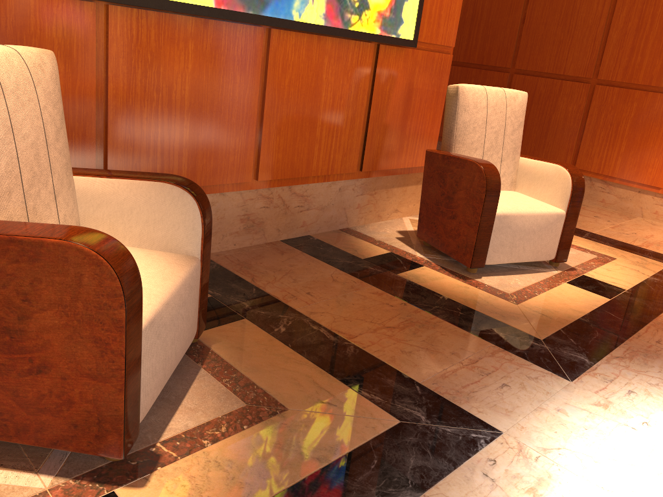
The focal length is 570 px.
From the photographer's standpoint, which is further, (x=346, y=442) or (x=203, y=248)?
(x=203, y=248)

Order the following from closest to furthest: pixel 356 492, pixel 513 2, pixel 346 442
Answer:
1. pixel 356 492
2. pixel 346 442
3. pixel 513 2

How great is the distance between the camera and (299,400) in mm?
1811

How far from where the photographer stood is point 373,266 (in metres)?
3.02

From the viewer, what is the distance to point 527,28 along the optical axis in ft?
17.8

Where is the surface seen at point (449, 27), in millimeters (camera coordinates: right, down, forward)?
(757, -1276, 3695)

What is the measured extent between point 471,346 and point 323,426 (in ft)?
2.78

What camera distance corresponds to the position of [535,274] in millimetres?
3221

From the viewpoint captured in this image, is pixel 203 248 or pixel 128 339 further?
pixel 203 248

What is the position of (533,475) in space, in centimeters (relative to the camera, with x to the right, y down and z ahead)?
(57, 70, 161)

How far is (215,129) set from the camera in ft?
8.79

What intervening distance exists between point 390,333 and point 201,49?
147 cm

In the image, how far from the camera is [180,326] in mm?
1720

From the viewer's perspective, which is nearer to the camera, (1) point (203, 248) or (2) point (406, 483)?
(2) point (406, 483)

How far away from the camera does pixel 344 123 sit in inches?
129

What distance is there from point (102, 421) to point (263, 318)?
0.98m

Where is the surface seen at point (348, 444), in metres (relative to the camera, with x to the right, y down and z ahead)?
(0.05, 0.63, 1.64)

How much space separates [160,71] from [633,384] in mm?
2252

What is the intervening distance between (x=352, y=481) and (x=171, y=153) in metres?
1.64

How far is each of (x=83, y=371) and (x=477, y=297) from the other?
6.39ft

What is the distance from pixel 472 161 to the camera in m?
3.01

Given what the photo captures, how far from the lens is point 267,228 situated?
3151 millimetres

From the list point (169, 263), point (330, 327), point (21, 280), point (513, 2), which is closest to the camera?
point (21, 280)
